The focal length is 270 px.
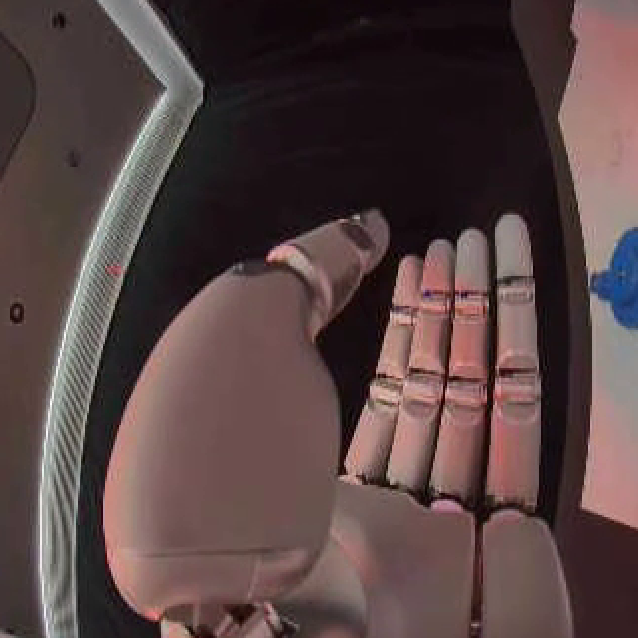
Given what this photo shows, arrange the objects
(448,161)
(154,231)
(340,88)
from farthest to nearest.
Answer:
1. (154,231)
2. (340,88)
3. (448,161)

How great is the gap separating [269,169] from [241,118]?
38.9cm

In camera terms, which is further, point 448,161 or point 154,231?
point 154,231

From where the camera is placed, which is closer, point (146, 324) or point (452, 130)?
point (452, 130)

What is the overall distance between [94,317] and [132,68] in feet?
3.685

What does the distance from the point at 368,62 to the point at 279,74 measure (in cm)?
43.6

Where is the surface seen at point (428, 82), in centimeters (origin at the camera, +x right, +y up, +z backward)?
(32.2, 57.6, -65.4)

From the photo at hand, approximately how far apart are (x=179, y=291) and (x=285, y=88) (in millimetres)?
766

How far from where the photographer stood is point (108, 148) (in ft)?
3.538

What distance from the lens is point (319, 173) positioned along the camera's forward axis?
2.457 ft

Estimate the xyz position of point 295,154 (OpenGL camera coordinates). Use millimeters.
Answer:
(-81, 431, -817)

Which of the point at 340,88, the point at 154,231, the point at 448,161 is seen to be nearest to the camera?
the point at 448,161

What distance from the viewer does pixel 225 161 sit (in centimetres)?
99.3

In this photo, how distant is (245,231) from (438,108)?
649 millimetres

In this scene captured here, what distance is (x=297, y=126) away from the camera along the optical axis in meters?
0.851

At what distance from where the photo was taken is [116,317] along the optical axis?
116.1 cm

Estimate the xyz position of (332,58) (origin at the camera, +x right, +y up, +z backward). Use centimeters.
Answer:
(4.5, 82.0, -87.3)

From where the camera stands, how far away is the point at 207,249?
2.953 feet

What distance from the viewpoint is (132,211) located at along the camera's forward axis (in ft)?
3.949

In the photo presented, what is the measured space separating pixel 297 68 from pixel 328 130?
1.410 feet

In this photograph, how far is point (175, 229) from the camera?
1043mm

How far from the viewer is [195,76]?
125.6 cm

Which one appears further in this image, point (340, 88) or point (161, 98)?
point (161, 98)
